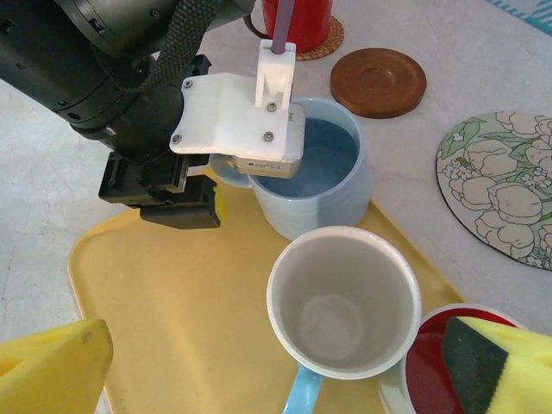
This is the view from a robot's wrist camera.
Prompt: i need the depth for the woven coaster at (x=335, y=37)
Give it in centimeters.
Response: 44.8

Prompt: please estimate depth for the point at (x=172, y=97)
Give it in centimeters.
Response: 19.5

Prompt: Could you estimate how far the point at (x=392, y=252) is from the camera? Give it in centimeters.
Response: 19.3

Prompt: How much distance separates the camera from the point at (x=536, y=241)? Give it in centimeters.
Response: 29.5

